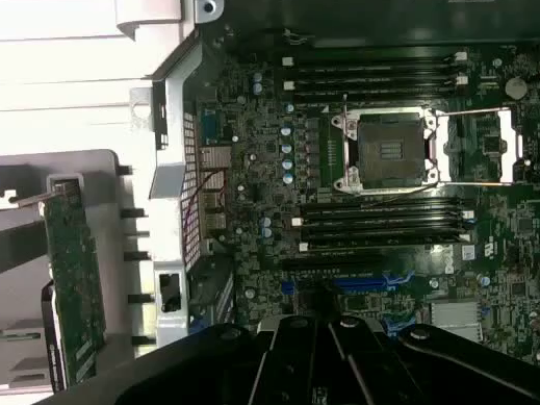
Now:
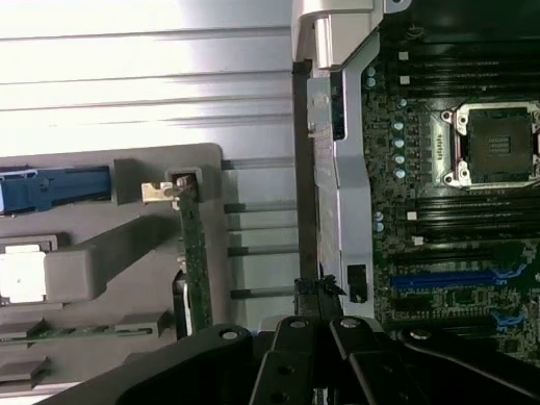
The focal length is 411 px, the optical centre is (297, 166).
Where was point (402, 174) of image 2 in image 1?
[289, 180]
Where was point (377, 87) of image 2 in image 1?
[265, 93]
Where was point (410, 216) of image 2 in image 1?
[295, 221]
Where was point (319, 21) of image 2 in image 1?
[136, 31]
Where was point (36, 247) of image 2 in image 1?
out of view
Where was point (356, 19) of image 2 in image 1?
[167, 29]
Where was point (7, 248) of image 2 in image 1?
out of view
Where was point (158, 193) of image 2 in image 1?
[3, 200]
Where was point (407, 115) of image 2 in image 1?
[297, 120]
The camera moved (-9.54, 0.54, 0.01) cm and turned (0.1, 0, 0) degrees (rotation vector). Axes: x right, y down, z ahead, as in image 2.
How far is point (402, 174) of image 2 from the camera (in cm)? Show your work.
In image 1: (289, 180)
Lens distortion: small
Without the rotation = (289, 180) rotated by (-0.1, 0, 0) degrees = (289, 181)
Parallax in x = 289 - 402 = -113 px
Pixels from centre = 289 - 297 = -8 px
Depth = (focal length · move right - pixels from centre · move ahead) / parallax = (411 · (-9.54) - (-8) · 0.01) / (-113) = (-3920.94 - (-0.08)) / (-113) = -3920.86 / (-113) = 34.7 cm
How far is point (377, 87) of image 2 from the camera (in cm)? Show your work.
In image 1: (265, 93)
Lens distortion: small
Without the rotation = (265, 93) rotated by (-0.1, 0, 0) degrees = (265, 94)
Parallax in x = 265 - 377 = -112 px
Pixels from centre = 265 - 297 = -32 px
Depth = (focal length · move right - pixels from centre · move ahead) / parallax = (411 · (-9.54) - (-32) · 0.01) / (-112) = (-3920.94 - (-0.32)) / (-112) = -3920.62 / (-112) = 35.0 cm
